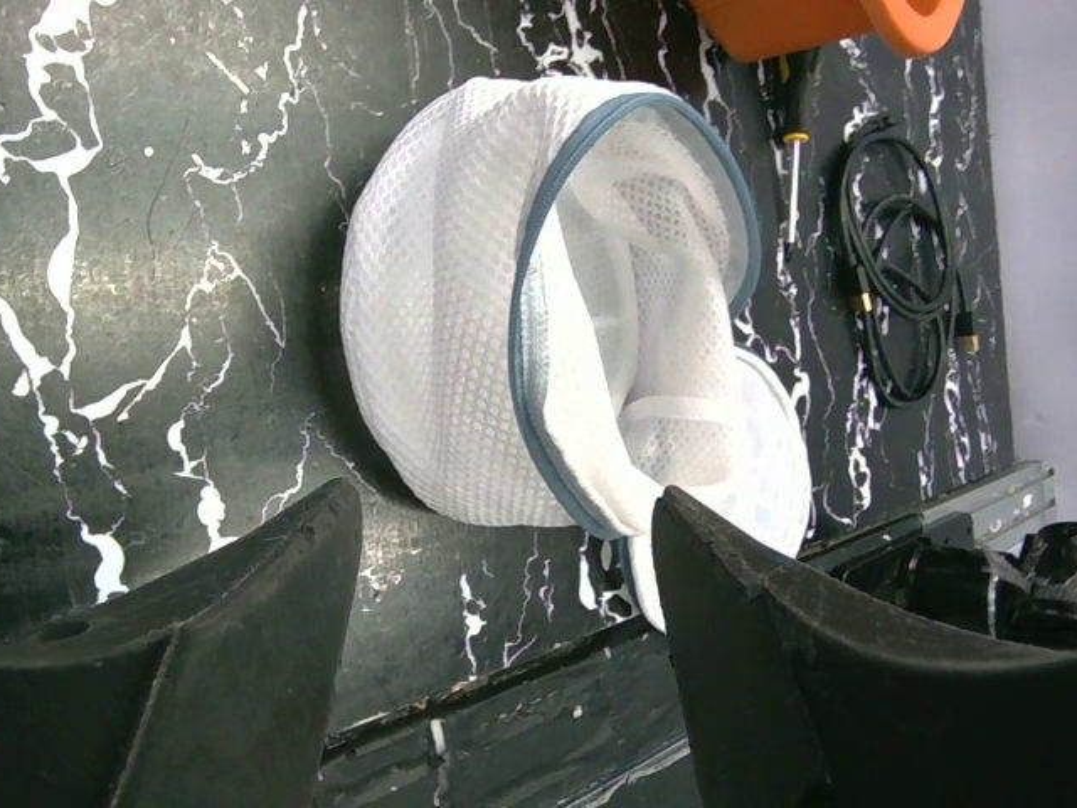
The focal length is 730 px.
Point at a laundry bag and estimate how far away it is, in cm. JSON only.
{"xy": [556, 243], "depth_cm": 19.3}
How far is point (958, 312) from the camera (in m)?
0.58
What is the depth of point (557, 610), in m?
0.33
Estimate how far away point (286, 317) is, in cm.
25.8
